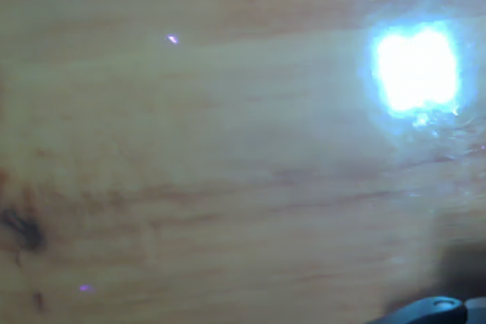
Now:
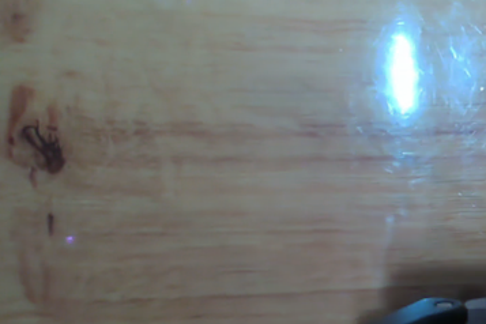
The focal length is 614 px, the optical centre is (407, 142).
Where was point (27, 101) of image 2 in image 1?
[2, 185]
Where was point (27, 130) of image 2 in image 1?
[6, 213]
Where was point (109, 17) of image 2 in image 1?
[71, 90]
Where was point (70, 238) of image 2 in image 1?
[58, 315]
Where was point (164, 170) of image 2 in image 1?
[143, 237]
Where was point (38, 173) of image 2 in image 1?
[22, 255]
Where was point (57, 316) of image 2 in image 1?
out of view
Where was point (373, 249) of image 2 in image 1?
[363, 291]
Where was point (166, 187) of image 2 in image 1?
[148, 253]
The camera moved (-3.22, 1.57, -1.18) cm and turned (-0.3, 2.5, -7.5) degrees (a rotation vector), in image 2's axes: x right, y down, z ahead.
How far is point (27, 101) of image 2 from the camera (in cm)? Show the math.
Same point in image 1: (2, 185)
Lens distortion: small
Without the rotation = (2, 185) rotated by (0.3, -2.5, 7.5) degrees = (-40, 126)
Disparity in x = -40 − 27 = -67 px
Pixels from centre = -40 − 407 = -447 px
Depth = (focal length × move right − pixels from centre × move ahead) ÷ disparity = (614 × (-3.22) − (-447) × (-1.18)) ÷ (-67) = (-1977.08 − 527.46) ÷ (-67) = -2504.54 ÷ (-67) = 37.4 cm
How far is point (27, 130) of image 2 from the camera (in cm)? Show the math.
Same point in image 1: (6, 213)
Lens distortion: small
Without the rotation = (6, 213) rotated by (0.3, -2.5, 7.5) degrees = (-39, 156)
Disparity in x = -39 − 27 = -66 px
Pixels from centre = -39 − 407 = -446 px
Depth = (focal length × move right − pixels from centre × move ahead) ÷ disparity = (614 × (-3.22) − (-446) × (-1.18)) ÷ (-66) = (-1977.08 − 526.28) ÷ (-66) = -2503.36 ÷ (-66) = 37.9 cm
